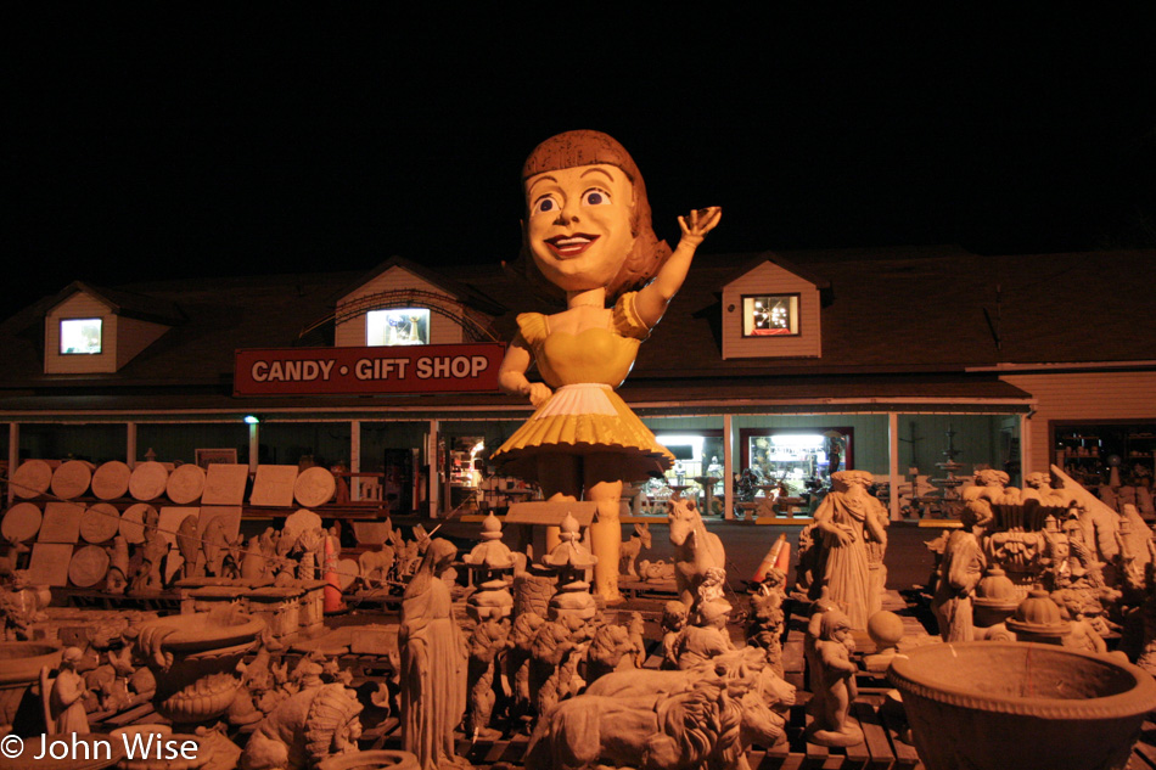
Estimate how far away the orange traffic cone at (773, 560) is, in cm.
608.2
